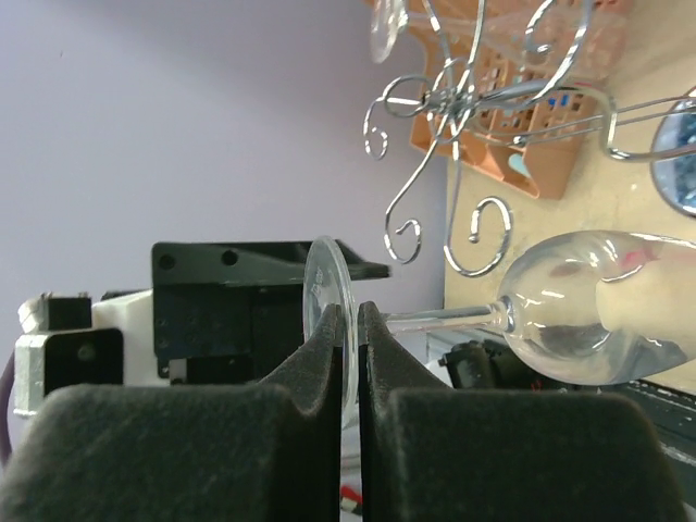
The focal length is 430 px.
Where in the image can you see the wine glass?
(576, 310)

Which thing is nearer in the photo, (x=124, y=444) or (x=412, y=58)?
(x=124, y=444)

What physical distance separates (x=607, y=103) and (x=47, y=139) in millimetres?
794

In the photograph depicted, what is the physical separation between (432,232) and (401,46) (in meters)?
0.384

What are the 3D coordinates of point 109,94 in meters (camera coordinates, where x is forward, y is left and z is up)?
(0.712, 0.415, 0.291)

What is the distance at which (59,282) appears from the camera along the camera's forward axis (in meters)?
0.721

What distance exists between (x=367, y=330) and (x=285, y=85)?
2.571ft

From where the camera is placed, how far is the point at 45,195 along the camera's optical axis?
0.700 metres

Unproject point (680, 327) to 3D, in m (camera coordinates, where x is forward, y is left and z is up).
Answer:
(0.175, -0.135, -0.025)

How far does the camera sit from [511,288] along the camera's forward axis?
0.596 feet

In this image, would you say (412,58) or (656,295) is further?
(412,58)

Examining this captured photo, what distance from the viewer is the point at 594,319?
6.77 inches

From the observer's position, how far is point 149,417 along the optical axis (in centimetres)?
3.4

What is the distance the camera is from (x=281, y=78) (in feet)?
2.609

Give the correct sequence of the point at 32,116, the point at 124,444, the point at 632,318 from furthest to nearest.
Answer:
the point at 32,116 > the point at 632,318 > the point at 124,444

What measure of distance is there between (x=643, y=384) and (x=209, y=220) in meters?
0.706

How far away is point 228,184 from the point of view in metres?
0.788

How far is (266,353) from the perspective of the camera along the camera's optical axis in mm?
237
